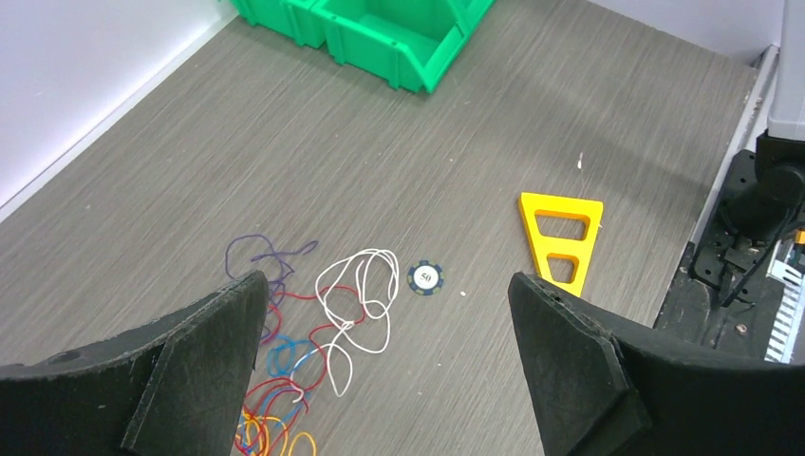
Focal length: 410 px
Ignoring sideways offset, the poker chip is ahead of the fingertips along the gripper's axis by 17.6 centimetres.
The forward distance from the fingertips along the gripper's pointing direction to the yellow plastic triangle is 25.0 centimetres.
Centering the tool tip on the yellow plastic triangle calls for a sideways translation of 16.3 centimetres right.
